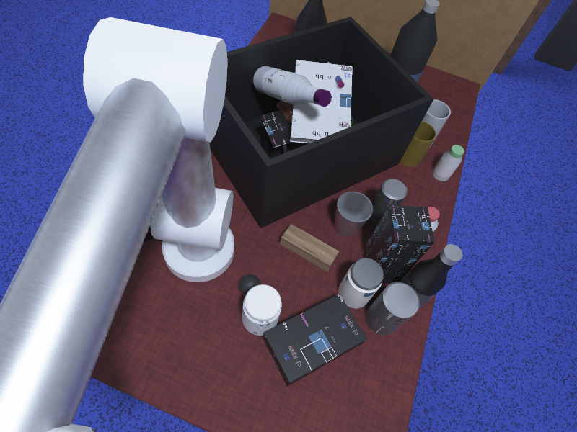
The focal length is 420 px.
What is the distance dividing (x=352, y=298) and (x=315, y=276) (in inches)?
3.99

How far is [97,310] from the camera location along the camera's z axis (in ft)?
1.09

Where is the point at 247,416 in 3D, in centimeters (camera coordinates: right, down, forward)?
(-7.2, 34.6, 71.8)

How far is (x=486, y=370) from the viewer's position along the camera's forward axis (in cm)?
175.2

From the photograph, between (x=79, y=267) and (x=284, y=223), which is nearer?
(x=79, y=267)

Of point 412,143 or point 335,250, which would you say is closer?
point 335,250

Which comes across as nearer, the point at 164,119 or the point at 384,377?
the point at 164,119

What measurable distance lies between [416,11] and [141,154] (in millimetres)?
1056

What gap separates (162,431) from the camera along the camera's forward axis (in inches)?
59.21

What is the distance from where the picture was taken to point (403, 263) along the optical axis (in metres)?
0.79

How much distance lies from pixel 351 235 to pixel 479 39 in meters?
0.70

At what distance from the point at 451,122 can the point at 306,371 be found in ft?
2.62

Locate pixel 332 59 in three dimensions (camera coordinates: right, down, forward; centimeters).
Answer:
(11.0, -39.6, 105.1)

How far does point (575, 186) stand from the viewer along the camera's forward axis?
2354 mm

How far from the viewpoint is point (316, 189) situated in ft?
2.98

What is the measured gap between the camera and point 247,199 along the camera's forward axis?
0.91 metres

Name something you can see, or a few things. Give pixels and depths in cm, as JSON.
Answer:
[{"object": "ball", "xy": [248, 283], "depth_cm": 80.0}, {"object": "can", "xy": [385, 198], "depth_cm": 84.1}, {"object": "book", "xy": [317, 117], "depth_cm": 89.6}, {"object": "card", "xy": [277, 128], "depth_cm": 93.1}]

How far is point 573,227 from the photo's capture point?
7.210 feet
